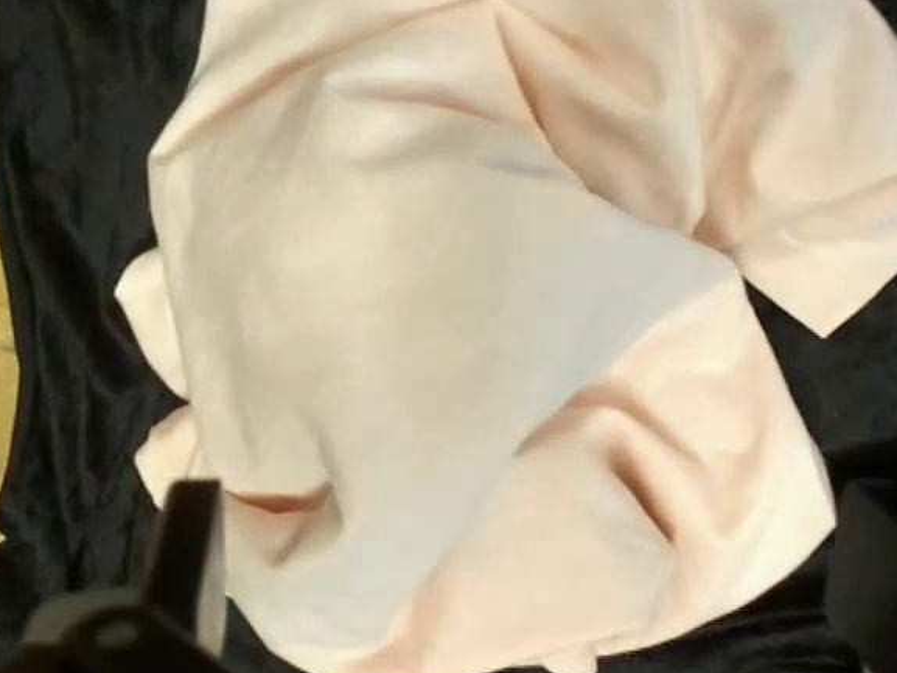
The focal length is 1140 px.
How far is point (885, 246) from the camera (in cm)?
31.4
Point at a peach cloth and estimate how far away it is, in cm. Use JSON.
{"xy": [557, 100], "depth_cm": 27.3}
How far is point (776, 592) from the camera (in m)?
0.37
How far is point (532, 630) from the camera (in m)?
0.31
